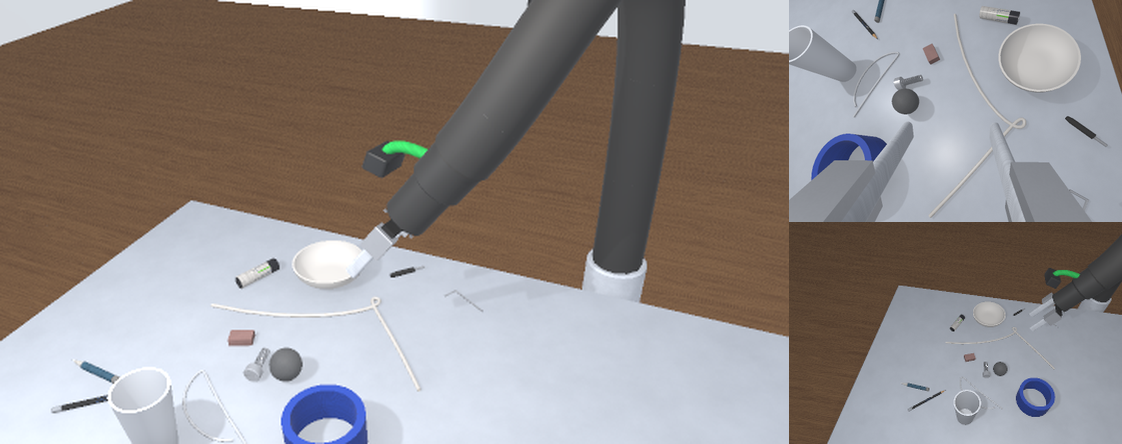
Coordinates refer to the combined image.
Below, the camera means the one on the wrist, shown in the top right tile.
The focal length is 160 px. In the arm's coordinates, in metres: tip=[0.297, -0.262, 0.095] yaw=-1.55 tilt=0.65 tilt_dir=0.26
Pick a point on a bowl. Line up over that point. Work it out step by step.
Bowl: pixel (1039, 57)
Going straight down, the gripper lands at: (972, 140)
Gap right in the picture ≈ 0.114 m
Gap up in the picture ≈ 0.133 m
Picture right, in the arm's axes = (cos(yaw), sin(yaw)) = (cos(-1.55), sin(-1.55)) = (0.021, -1.000)
Picture up, in the arm's axes = (-sin(yaw), cos(yaw)) = (1.000, 0.021)
Move = gap right × picture right + gap up × picture up = 0.114 × (0.021, -1.000) + 0.133 × (1.000, 0.021) = (0.135, -0.111) m
Goal = tip + move = (0.297, -0.262) + (0.135, -0.111) = (0.432, -0.373) m
Distance to move = √(0.135² + (-0.111)²) = 0.175 m
Lined up before the move (within 0.02 m)? 0.175 ≥ 0.02, so no
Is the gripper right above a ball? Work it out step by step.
Ball: pixel (905, 101)
Going straight down, the gripper lands at: (972, 140)
Gap right in the picture ≈ -0.097 m
Gap up in the picture ≈ 0.057 m
Picture right, in the arm's axes = (cos(yaw), sin(yaw)) = (cos(-1.55), sin(-1.55)) = (0.021, -1.000)
Picture up, in the arm's axes = (-sin(yaw), cos(yaw)) = (1.000, 0.021)
Move = gap right × picture right + gap up × picture up = -0.097 × (0.021, -1.000) + 0.057 × (1.000, 0.021) = (0.055, 0.098) m
Goal = tip + move = (0.297, -0.262) + (0.055, 0.098) = (0.352, -0.164) m
Distance to move = √(0.055² + 0.098²) = 0.112 m
Lined up (within 0.02 m)? 0.112 ≥ 0.02, so no
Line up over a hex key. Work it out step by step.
Hex key: pixel (1082, 197)
Going straight down, the gripper lands at: (972, 140)
Gap right in the picture ≈ 0.142 m
Gap up in the picture ≈ -0.071 m
Picture right, in the arm's axes = (cos(yaw), sin(yaw)) = (cos(-1.55), sin(-1.55)) = (0.021, -1.000)
Picture up, in the arm's axes = (-sin(yaw), cos(yaw)) = (1.000, 0.021)
Move = gap right × picture right + gap up × picture up = 0.142 × (0.021, -1.000) + (-0.071) × (1.000, 0.021) = (-0.068, -0.143) m
Goal = tip + move = (0.297, -0.262) + (-0.068, -0.143) = (0.229, -0.405) m
Distance to move = √((-0.068)² + (-0.143)²) = 0.158 m
Lined up before the move (within 0.02 m)? 0.158 ≥ 0.02, so no
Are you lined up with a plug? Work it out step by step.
Plug: pixel (1084, 130)
Going straight down, the gripper lands at: (972, 140)
Gap right in the picture ≈ 0.156 m
Gap up in the picture ≈ 0.013 m
Picture right, in the arm's axes = (cos(yaw), sin(yaw)) = (cos(-1.55), sin(-1.55)) = (0.021, -1.000)
Picture up, in the arm's axes = (-sin(yaw), cos(yaw)) = (1.000, 0.021)
Move = gap right × picture right + gap up × picture up = 0.156 × (0.021, -1.000) + 0.013 × (1.000, 0.021) = (0.016, -0.156) m
Goal = tip + move = (0.297, -0.262) + (0.016, -0.156) = (0.313, -0.418) m
Distance to move = √(0.016² + (-0.156)²) = 0.157 m
Lined up (within 0.02 m)? 0.157 ≥ 0.02, so no
